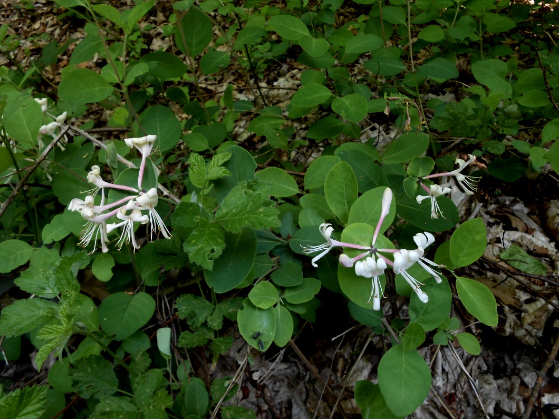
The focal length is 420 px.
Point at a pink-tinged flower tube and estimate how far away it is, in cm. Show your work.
Position in the image: (328, 244)
Edges: (302, 247), (369, 247)
Apparent size = 369 − 302 = 67 px
Physical size ≈ 4.2 cm
Depth = focal length × physical size / apparent size = 420 × 4.2 / 67 = 26.3 cm
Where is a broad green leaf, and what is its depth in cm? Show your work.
Position in the image: (247, 208)
Edges: (215, 212), (274, 206)
Apparent size = √((274 − 215)² + (212 − 206)²) = 59 px
Physical size ≈ 3.7 cm
Depth = focal length × physical size / apparent size = 420 × 3.7 / 59 = 26.3 cm
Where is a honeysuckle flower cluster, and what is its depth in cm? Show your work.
Position in the image: (380, 260)
Edges: (304, 247), (440, 272)
Apparent size = √((440 − 304)² + (272 − 247)²) = 138 px
Physical size ≈ 8.2 cm
Depth = focal length × physical size / apparent size = 420 × 8.2 / 138 = 25.0 cm
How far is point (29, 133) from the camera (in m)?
0.365
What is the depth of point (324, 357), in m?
0.372
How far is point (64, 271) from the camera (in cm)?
28.5
